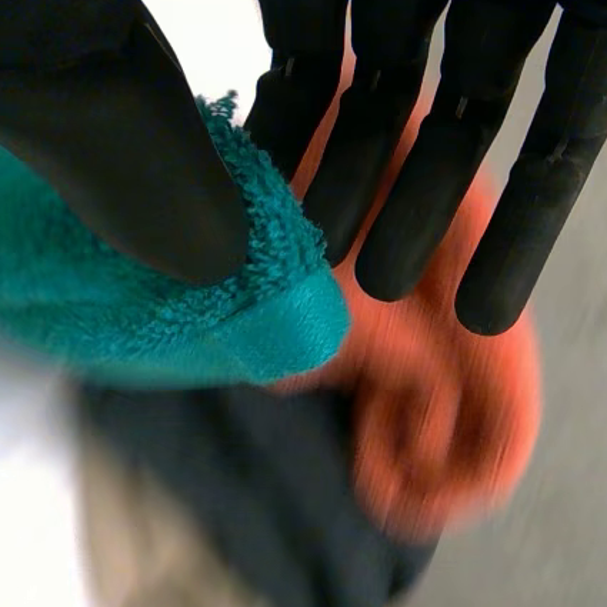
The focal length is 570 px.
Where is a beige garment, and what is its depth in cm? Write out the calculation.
Pixel: (169, 600)
Opposite edges: (90, 597), (189, 517)
Size in pixels = √((189 − 90)² + (597 − 517)²) = 127 px
Physical size ≈ 5.4 cm
Distance = focal length × physical size ÷ size in pixels = 570 × 5.4 ÷ 127 = 24.2 cm
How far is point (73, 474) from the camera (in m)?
0.24
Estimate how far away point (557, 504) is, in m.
0.72
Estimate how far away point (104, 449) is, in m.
0.25
